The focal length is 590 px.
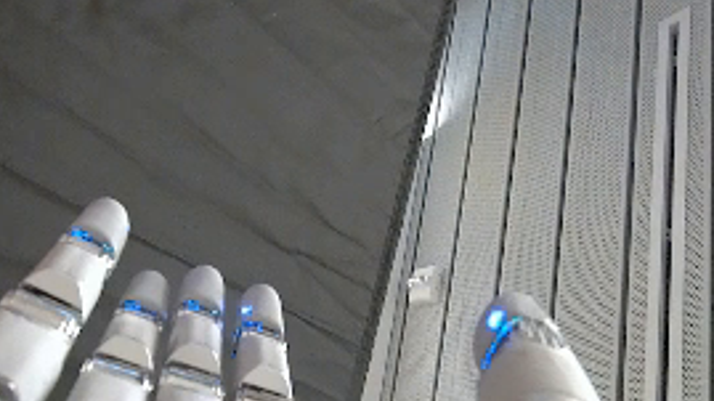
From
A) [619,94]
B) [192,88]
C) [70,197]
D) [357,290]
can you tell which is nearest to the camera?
[70,197]

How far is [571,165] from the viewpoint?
1892mm

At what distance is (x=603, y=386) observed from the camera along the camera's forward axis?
149.6 cm

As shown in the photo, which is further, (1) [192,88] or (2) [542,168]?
(2) [542,168]

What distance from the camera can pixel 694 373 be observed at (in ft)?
4.47

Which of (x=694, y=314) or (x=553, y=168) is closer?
(x=694, y=314)

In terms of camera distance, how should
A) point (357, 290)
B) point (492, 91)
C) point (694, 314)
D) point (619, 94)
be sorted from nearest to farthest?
point (357, 290)
point (694, 314)
point (619, 94)
point (492, 91)

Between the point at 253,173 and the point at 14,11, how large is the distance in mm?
381

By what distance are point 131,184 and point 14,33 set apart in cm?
21.6

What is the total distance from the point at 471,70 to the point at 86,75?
1.90m

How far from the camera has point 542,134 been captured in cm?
204.8

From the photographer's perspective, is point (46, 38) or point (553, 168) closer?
point (46, 38)

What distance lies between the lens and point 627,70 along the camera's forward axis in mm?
1910

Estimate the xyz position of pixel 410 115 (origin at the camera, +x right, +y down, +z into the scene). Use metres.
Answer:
(0.097, -0.143, 1.216)

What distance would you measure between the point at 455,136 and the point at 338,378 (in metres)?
1.52

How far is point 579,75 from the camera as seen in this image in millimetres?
2045

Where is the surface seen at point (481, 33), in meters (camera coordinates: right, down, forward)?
(0.476, -0.585, 2.547)

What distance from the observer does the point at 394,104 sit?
1.20 metres

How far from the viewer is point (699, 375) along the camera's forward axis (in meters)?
1.35

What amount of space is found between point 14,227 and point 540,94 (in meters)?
1.81

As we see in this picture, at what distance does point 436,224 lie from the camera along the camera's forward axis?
7.345 ft

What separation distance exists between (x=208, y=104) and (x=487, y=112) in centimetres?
154.7

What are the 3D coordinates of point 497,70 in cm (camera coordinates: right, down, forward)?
(50.6, -42.1, 236.7)
